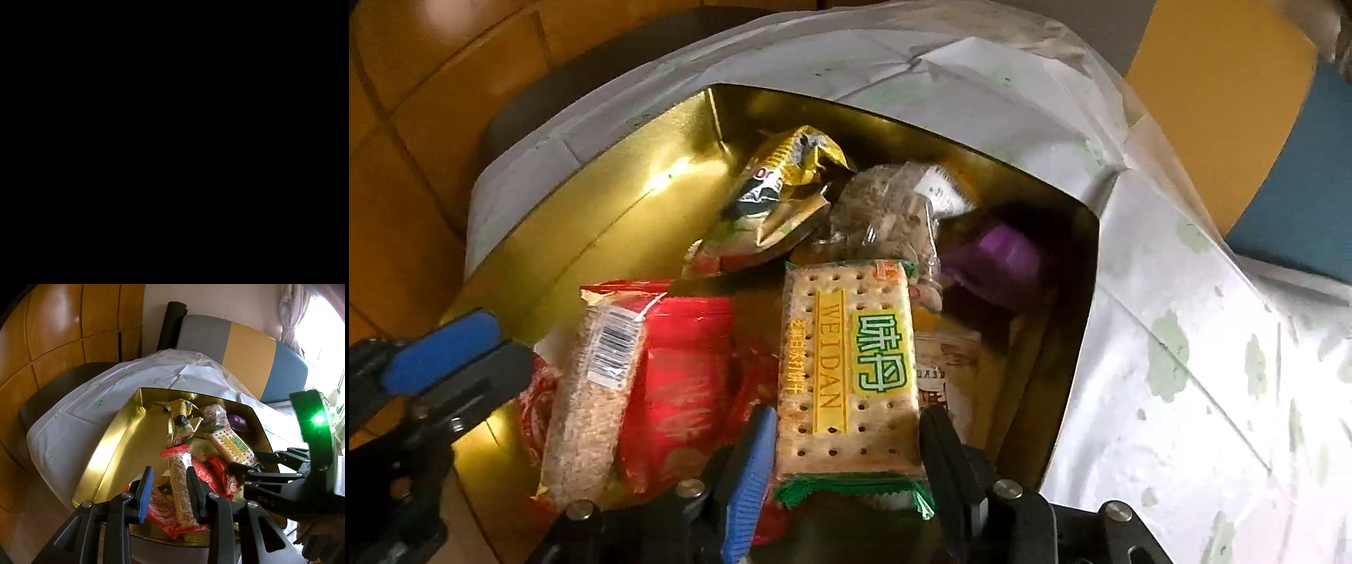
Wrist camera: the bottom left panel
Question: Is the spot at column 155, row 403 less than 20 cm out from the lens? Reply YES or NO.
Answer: NO

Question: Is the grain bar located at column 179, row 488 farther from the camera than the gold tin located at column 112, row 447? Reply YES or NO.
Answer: NO

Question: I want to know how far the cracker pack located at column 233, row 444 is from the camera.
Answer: Estimated at 19.5 cm.

